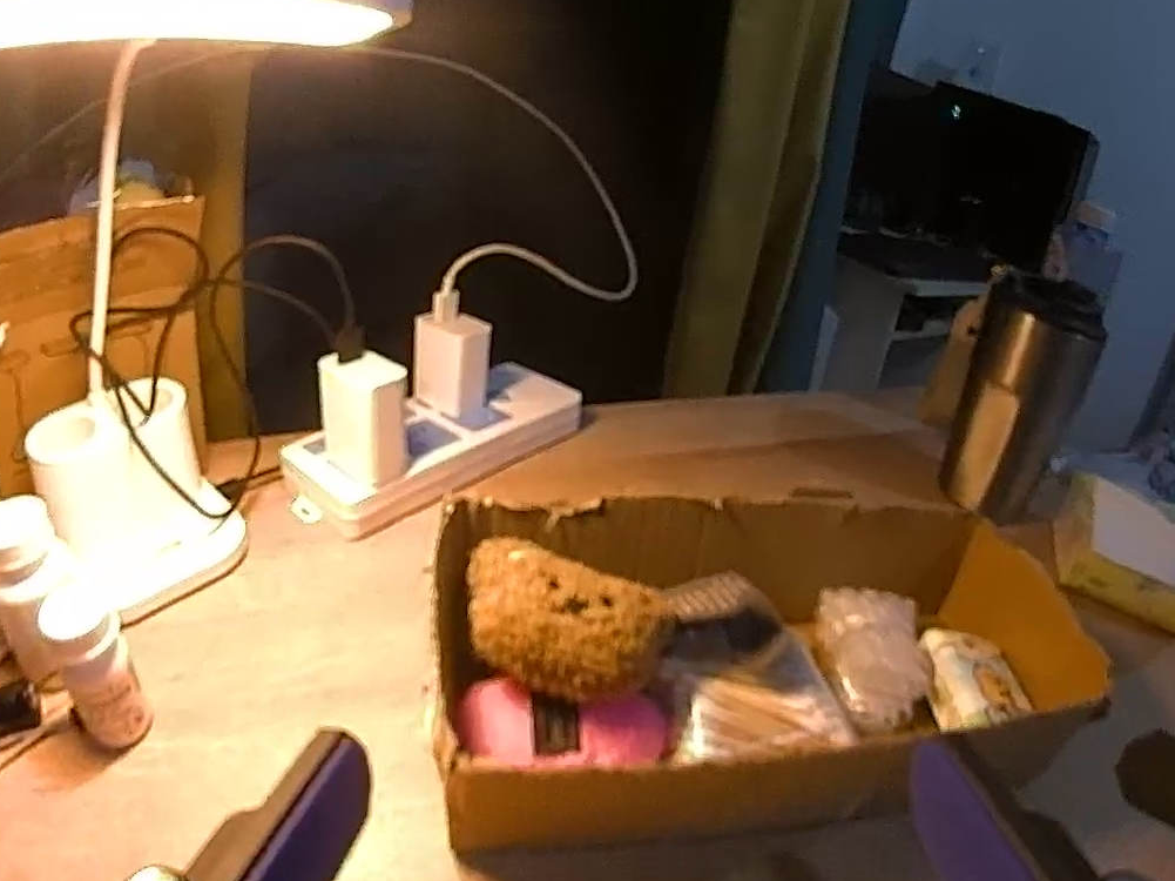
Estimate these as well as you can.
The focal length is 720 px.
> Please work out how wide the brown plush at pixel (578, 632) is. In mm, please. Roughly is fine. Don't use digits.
forty-eight millimetres
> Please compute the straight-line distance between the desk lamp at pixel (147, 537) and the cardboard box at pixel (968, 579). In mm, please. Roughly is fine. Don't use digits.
four hundred fifteen millimetres
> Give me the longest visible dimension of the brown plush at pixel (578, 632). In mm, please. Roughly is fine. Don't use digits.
sixty-eight millimetres
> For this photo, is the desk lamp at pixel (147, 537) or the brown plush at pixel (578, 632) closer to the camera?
the brown plush
